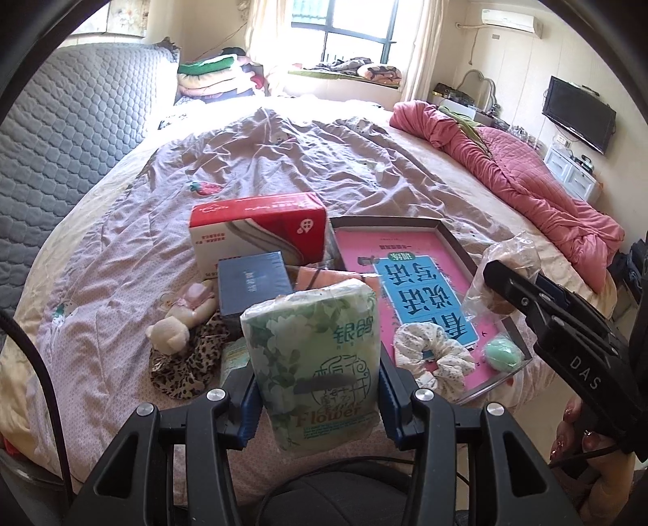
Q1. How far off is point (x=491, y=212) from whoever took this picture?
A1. 0.591m

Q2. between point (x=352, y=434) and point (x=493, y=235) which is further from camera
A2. point (x=493, y=235)

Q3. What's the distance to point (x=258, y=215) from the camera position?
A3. 0.288m

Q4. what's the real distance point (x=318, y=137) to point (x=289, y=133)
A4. 0.126m

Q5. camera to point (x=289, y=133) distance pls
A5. 0.660m

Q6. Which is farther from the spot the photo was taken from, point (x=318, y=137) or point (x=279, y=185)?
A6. point (x=318, y=137)

